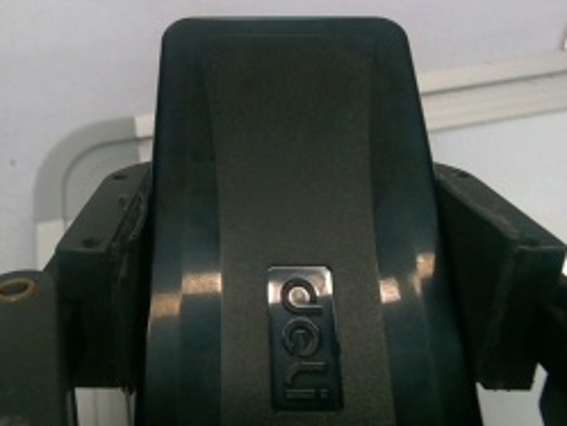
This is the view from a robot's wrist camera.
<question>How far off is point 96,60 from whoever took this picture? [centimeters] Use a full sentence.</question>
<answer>Point 96,60 has a depth from the camera of 14.3 centimeters.</answer>
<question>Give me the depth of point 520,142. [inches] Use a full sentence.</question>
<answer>Seen from the camera, point 520,142 lies at a depth of 5.1 inches.</answer>
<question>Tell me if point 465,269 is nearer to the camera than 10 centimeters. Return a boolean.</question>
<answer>True</answer>
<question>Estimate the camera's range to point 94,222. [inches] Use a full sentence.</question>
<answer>From where the picture was taken, point 94,222 is about 2.8 inches away.</answer>
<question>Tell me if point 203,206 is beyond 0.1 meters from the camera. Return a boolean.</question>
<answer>False</answer>
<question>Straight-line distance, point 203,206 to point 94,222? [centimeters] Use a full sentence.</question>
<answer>The segment joining point 203,206 and point 94,222 has a length of 1.8 centimeters.</answer>
